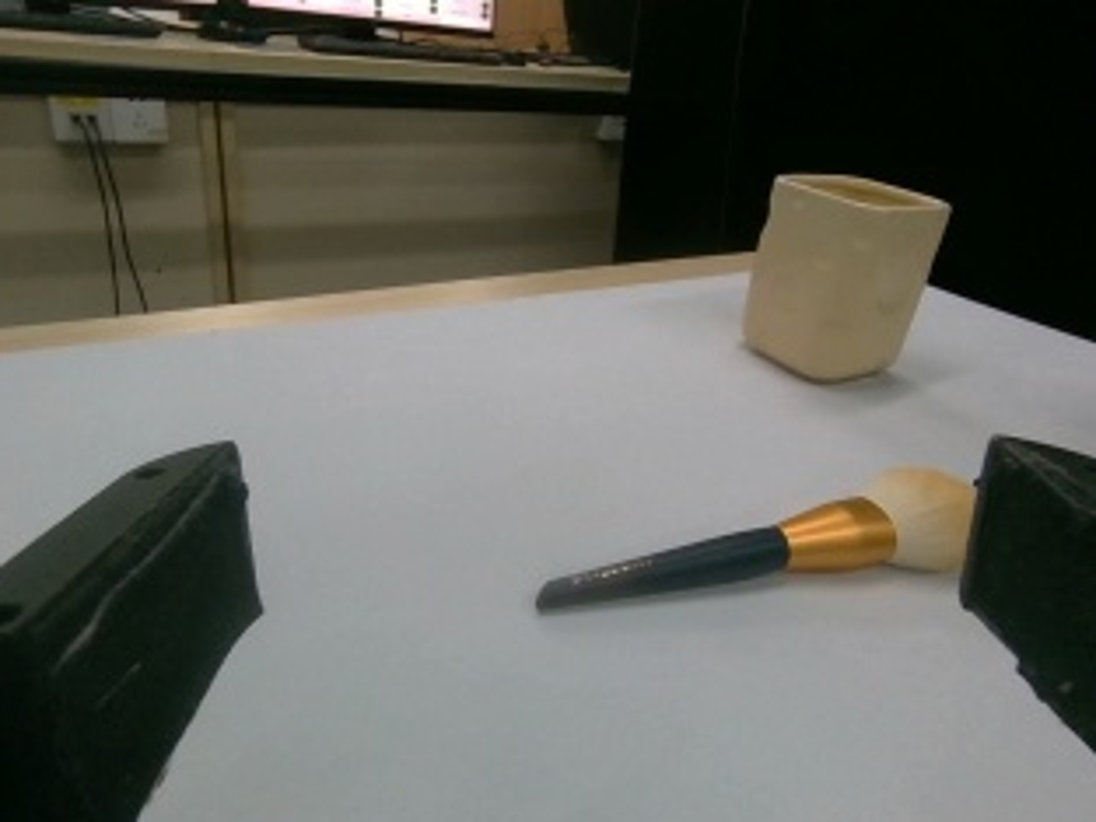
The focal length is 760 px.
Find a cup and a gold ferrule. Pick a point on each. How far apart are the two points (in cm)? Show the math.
Cup: pixel (856, 229), depth ≈ 41.3 cm
Gold ferrule: pixel (838, 533), depth ≈ 29.0 cm
Offset across the image ≈ 15.9 cm
Depth offset = 41.3 - 29.0 = 12.3 cm
Distance = √(offset across the image² + depth offset²) = √(15.9² + 12.3²) = 20.1 cm
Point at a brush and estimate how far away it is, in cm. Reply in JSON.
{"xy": [901, 526], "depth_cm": 29.3}
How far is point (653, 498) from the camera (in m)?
0.329
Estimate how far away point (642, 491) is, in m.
0.334
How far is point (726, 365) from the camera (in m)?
0.470
